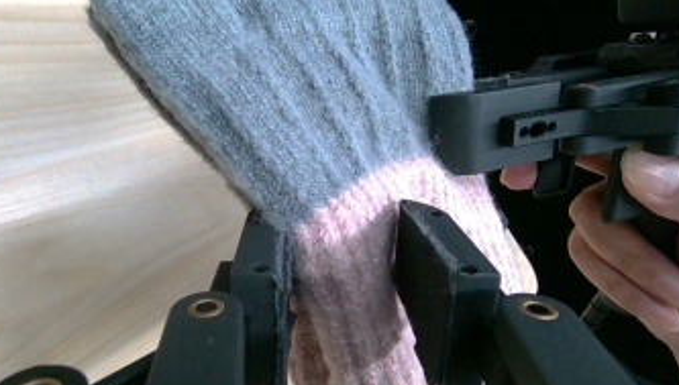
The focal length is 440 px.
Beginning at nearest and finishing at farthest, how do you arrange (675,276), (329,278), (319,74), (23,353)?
(329,278), (319,74), (23,353), (675,276)

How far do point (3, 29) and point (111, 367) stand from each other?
6.61 inches

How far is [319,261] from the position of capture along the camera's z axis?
95 mm

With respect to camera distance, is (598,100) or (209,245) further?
(209,245)

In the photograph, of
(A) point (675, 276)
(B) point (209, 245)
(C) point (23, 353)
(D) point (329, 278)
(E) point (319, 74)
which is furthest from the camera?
(B) point (209, 245)

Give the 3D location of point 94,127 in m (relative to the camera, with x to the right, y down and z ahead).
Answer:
(-0.123, -0.033, 0.214)

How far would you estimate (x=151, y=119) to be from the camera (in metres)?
0.240

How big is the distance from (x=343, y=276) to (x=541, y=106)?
0.086m

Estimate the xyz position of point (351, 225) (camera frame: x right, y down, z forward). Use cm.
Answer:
(0.3, 0.8, 10.7)

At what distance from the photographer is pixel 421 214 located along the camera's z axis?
9.4 centimetres

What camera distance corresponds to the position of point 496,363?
6.9 centimetres

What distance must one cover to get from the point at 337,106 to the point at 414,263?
0.051 metres

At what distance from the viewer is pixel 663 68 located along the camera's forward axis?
0.161 m

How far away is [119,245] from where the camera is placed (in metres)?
0.196

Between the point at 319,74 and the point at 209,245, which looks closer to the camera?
the point at 319,74

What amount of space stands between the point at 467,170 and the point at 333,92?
0.152 ft

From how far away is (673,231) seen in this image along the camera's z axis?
17.9 centimetres

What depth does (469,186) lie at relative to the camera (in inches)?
5.52

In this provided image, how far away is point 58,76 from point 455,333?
22.7 centimetres

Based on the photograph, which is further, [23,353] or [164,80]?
[23,353]

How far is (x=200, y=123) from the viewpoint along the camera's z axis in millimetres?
103

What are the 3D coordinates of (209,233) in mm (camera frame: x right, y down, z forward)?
(-71, 22, 233)

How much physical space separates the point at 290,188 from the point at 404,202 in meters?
0.028
